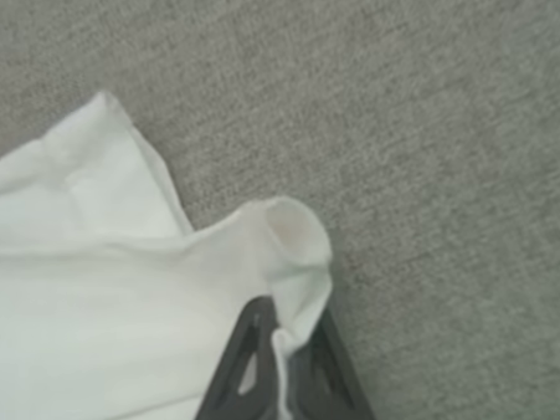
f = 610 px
[request] Quick one: depth of the spot at pixel (0, 358)? Tell me briefly.
[reply] About 0.121 meters.
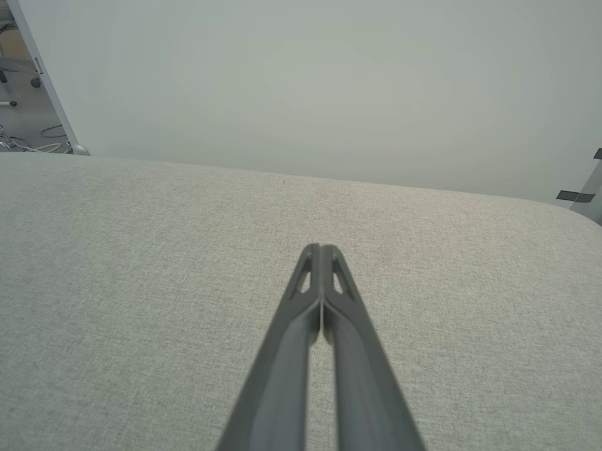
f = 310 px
[request] Quick one: depth of the spot at pixel (116, 25)? Tell me briefly.
[reply] About 0.598 meters.
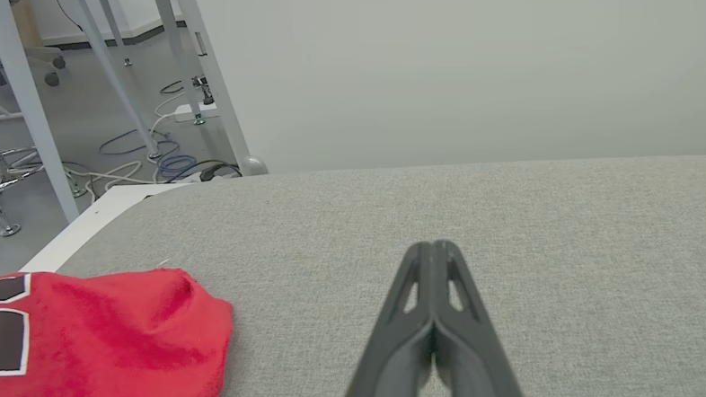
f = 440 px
[request] Quick one: depth of the spot at pixel (641, 165)? Tell me briefly.
[reply] About 0.404 meters.
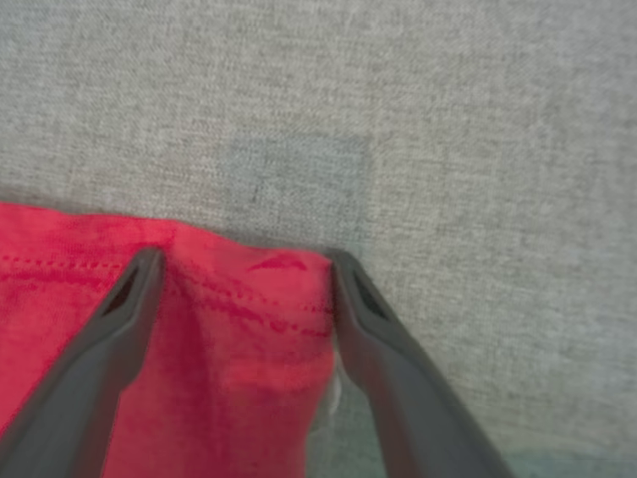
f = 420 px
[request] Quick one: depth of the spot at pixel (524, 337)? Tell me briefly.
[reply] About 0.124 meters.
